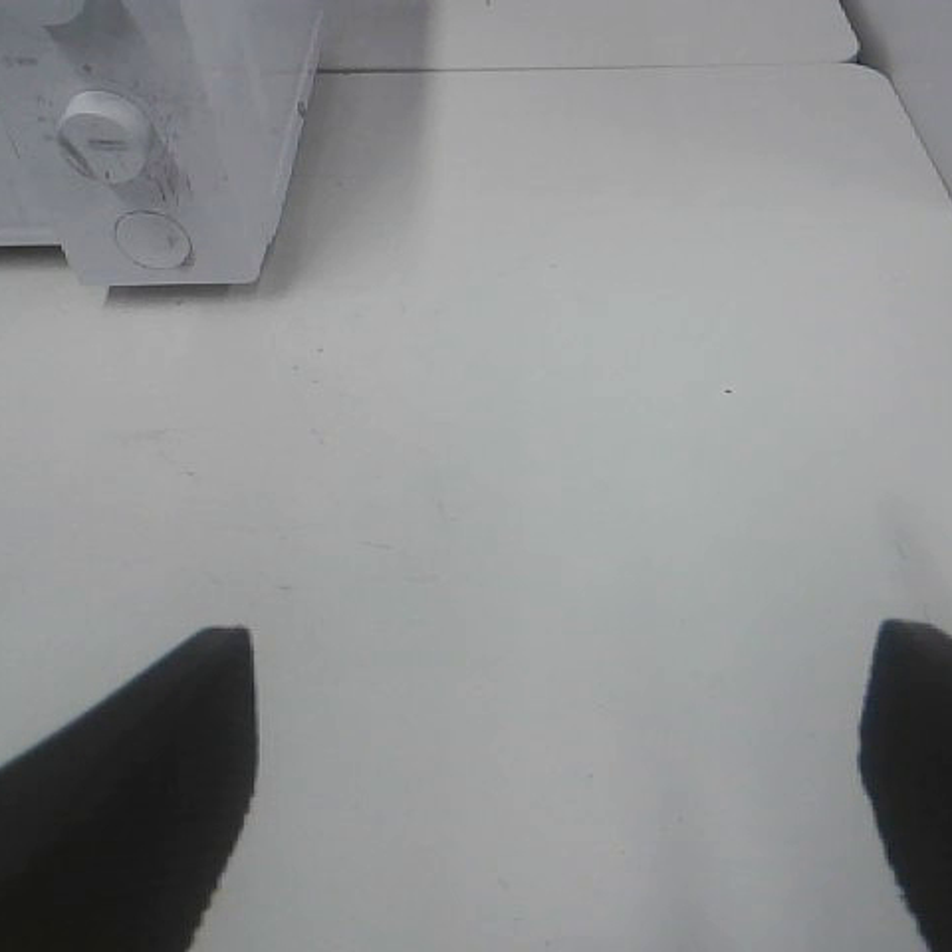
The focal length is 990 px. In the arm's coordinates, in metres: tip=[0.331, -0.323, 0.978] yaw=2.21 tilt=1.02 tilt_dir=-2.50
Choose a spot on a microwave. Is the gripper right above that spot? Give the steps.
Microwave: pixel (205, 119)
Going straight down, the gripper lands: below the image
Offset right in the image ≈ -0.153 m
Offset up in the image ≈ 0.338 m
Image right, in the arm's axes = (cos(yaw), sin(yaw)) = (cos(2.21), sin(2.21)) = (-0.597, 0.803)
Image up, in the arm's axes = (-sin(yaw), cos(yaw)) = (-0.803, -0.597)
Move = offset right × image right + offset up × image up = -0.153 × (-0.597, 0.803) + 0.338 × (-0.803, -0.597) = (-0.180, -0.325) m
Goal = tip + move = (0.331, -0.323) + (-0.180, -0.325) = (0.151, -0.648) m
Distance to move = √((-0.180)² + (-0.325)²) = 0.372 m
Lined up (within 0.02 m)? 0.372 ≥ 0.02, so no
